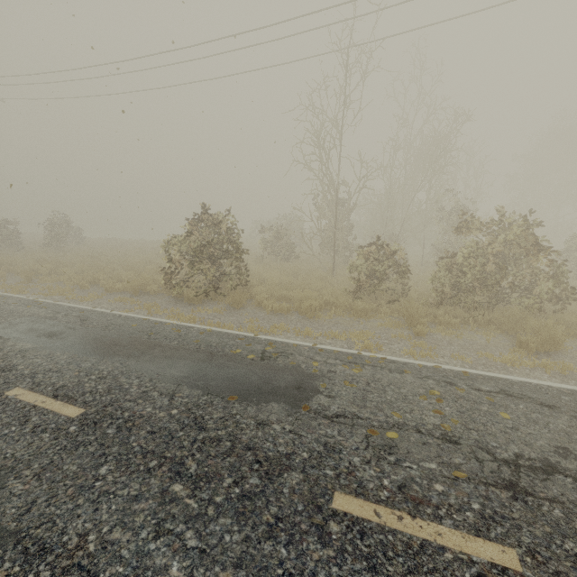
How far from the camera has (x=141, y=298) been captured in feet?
34.5

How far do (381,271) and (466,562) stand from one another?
9105 mm

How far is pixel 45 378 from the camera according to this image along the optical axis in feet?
15.7

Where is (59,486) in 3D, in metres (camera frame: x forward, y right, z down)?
(2.89, -2.29, 1.98)

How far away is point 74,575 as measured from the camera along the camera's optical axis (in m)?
2.18

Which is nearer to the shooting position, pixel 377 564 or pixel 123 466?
pixel 377 564

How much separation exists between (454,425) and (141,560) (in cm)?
376

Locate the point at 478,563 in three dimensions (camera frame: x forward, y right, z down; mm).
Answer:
(2295, 1510, 2184)

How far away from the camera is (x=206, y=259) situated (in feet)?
32.7

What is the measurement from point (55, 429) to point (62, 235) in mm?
24471

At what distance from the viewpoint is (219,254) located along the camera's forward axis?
11.4m

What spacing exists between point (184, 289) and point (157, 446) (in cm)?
761

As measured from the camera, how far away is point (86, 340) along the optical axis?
249 inches

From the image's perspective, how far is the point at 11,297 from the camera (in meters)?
9.69

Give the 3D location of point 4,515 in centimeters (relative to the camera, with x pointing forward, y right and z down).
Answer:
(261, -256, 205)

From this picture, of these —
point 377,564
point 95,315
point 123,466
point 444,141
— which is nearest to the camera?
point 377,564

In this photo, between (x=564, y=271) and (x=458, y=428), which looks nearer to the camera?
(x=458, y=428)

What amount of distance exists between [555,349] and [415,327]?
10.4 feet

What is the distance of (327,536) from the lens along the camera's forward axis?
247cm

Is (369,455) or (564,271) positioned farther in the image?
(564,271)

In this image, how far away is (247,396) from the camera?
4414mm

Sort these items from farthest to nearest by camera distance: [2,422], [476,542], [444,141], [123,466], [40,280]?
[444,141] > [40,280] > [2,422] > [123,466] > [476,542]
